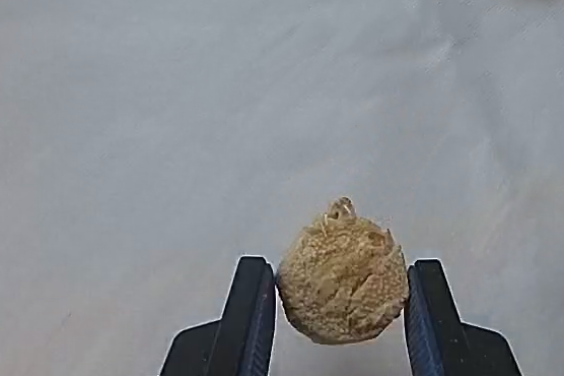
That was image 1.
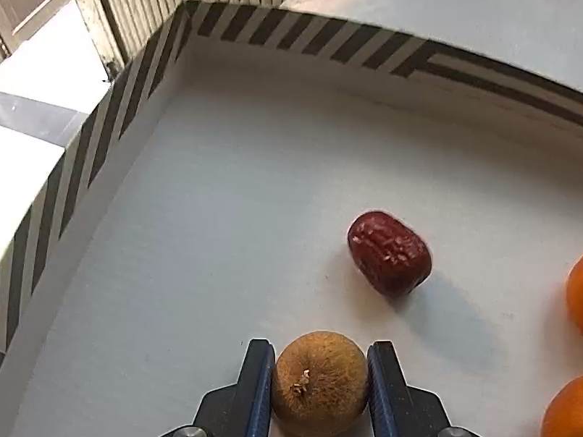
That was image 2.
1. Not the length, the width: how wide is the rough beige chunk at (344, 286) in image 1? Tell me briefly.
My estimate is 25 mm.
